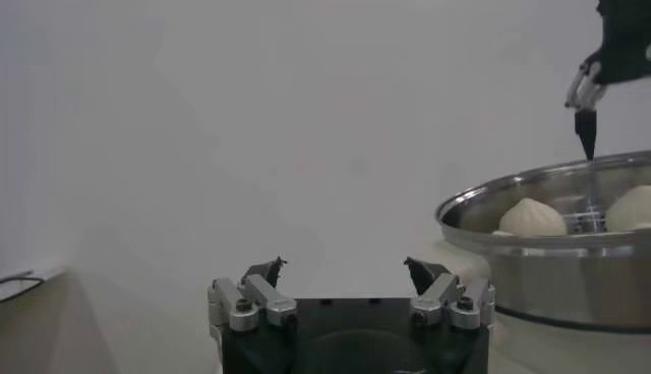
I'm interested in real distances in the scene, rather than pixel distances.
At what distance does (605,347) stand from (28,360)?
0.892 meters

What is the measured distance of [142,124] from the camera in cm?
59.3

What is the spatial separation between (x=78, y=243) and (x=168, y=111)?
29.5cm

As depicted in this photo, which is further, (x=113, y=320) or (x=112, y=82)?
(x=113, y=320)

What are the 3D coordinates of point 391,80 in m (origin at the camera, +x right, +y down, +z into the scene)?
(0.119, -0.199, 0.620)

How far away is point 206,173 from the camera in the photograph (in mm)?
615

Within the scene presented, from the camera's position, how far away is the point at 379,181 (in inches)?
25.39

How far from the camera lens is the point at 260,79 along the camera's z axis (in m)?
0.602

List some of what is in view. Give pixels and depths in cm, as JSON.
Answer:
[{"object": "steamer", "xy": [549, 238], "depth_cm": 25.6}]

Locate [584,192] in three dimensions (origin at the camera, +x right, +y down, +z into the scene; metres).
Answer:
(0.337, 0.006, 0.434)

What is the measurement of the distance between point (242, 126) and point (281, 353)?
1.725 ft

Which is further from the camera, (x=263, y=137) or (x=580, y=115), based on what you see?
(x=263, y=137)

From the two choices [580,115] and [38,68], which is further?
[38,68]

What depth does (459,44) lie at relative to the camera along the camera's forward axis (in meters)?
0.620

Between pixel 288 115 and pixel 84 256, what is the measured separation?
459 mm

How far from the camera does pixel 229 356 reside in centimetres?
14.1

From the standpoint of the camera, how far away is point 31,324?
62.4cm

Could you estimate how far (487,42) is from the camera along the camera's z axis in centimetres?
62.3
